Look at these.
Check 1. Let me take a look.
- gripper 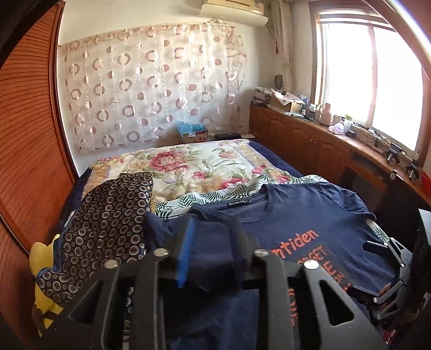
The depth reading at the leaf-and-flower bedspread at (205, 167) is 1063 millimeters.
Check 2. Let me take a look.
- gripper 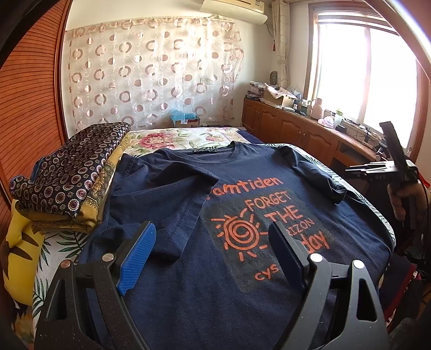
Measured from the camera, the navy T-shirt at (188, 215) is 222 millimeters away.
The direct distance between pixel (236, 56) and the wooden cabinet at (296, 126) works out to 1210 millimeters.
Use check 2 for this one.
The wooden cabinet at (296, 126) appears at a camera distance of 1367 millimeters.
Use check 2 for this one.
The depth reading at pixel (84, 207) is 164 millimeters.
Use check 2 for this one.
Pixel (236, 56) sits 1678 millimeters from the camera.
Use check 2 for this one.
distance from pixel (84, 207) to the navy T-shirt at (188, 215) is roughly 144 millimeters
